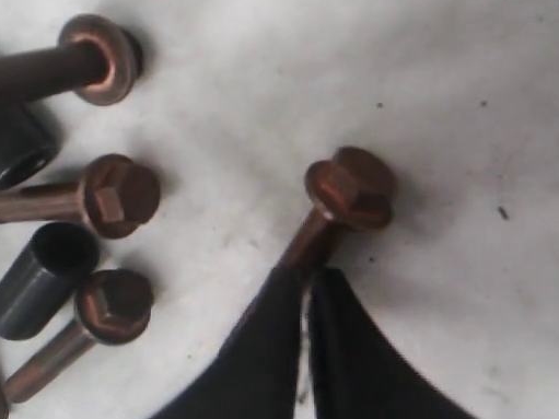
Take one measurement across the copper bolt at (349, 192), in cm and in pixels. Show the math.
Physical size ≈ 2.4 cm
Opposite edges: (330, 256), (363, 150)
Size in the image = √((363 - 330)² + (256 - 150)²) = 111 px
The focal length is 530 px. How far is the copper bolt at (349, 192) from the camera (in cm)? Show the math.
Depth = focal length × physical size / size in the image = 530 × 2.4 / 111 = 11.5 cm
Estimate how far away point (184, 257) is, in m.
0.138
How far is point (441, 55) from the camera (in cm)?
10.6
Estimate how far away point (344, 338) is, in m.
0.085
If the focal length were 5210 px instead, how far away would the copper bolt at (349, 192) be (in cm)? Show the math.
Depth = focal length × physical size / size in the image = 5210 × 2.4 / 111 = 112.6 cm
